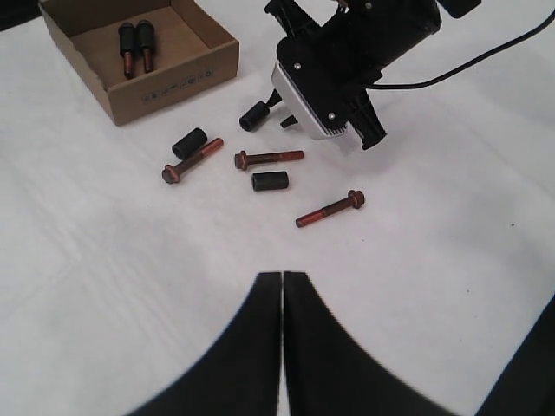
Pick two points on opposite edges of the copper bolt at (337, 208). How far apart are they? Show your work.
Physical size ≈ 6.7 cm
Endpoints: (304, 226), (364, 194)
Apparent size = √((364 − 304)² + (226 − 194)²) = 68 px
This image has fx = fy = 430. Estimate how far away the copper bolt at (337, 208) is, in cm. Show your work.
Distance from the camera = focal length × physical size ÷ apparent size = 430 × 6.7 ÷ 68 = 42.4 cm
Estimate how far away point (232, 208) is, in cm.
40.9
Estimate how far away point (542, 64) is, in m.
0.589
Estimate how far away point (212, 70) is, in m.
0.465
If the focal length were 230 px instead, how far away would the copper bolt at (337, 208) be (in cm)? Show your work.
Distance from the camera = focal length × physical size ÷ apparent size = 230 × 6.7 ÷ 68 = 22.7 cm
